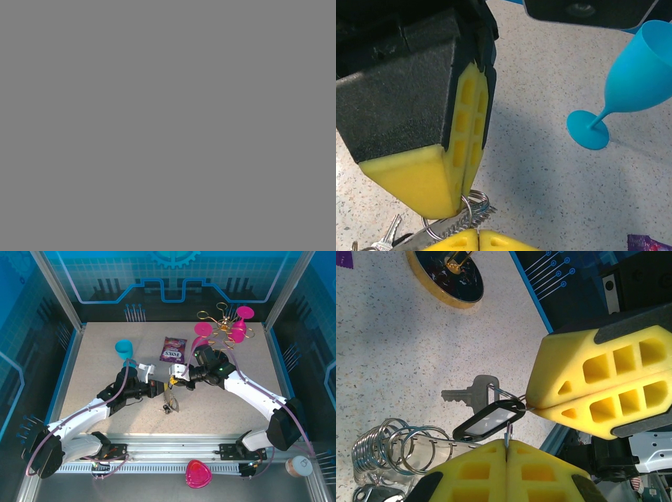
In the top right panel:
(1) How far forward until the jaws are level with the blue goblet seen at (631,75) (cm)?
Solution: 22.0 centimetres.
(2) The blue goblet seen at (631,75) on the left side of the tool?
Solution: Nope.
